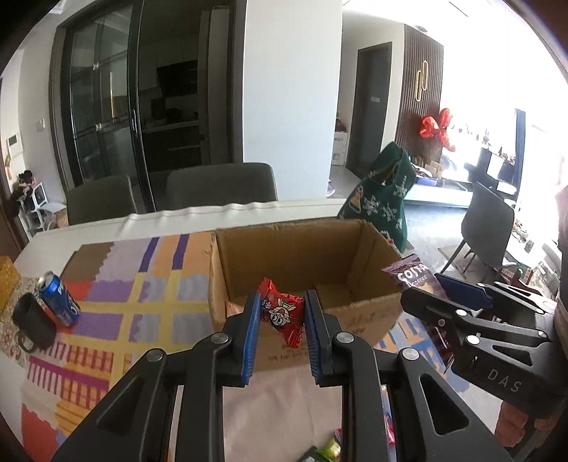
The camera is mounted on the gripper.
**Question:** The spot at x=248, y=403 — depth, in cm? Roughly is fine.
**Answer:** 23 centimetres from the camera.

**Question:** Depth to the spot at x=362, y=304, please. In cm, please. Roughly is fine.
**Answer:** Estimated at 20 centimetres.

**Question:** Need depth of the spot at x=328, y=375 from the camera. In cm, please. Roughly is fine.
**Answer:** The spot at x=328, y=375 sits about 6 centimetres away.

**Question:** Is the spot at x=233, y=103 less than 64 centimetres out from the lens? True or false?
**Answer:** False

